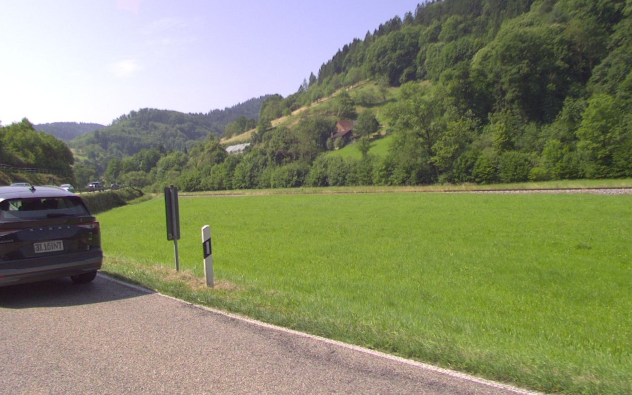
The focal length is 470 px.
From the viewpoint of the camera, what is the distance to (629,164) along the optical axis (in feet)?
255

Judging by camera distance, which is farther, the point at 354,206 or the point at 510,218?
the point at 354,206

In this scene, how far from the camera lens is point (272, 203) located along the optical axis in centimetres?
6424

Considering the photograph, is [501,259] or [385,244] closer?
[501,259]

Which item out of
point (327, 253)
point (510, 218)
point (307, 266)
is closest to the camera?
point (307, 266)

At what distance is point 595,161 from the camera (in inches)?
3214

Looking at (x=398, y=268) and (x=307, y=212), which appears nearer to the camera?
(x=398, y=268)

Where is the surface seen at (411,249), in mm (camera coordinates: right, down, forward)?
(4264, 2252, 21586)

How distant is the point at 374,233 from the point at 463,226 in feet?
18.5

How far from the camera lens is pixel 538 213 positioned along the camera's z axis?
110 ft

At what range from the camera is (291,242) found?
2703 cm

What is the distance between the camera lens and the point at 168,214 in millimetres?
8715

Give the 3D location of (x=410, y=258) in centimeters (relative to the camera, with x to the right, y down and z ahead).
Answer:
(381, 241, 1955)

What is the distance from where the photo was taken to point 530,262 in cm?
1662

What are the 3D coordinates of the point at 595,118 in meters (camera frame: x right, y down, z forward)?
(46.05, -12.66, 80.61)

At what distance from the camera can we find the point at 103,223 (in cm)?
588

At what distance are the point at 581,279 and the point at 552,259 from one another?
2951 mm

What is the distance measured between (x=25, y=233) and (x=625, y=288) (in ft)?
46.2

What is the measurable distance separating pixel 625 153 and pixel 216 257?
256 feet

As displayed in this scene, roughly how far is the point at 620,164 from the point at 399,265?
249ft

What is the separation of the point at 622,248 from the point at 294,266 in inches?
495

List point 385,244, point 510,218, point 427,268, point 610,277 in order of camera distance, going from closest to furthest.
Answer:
point 610,277 < point 427,268 < point 385,244 < point 510,218

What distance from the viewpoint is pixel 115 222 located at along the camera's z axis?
5.94 metres
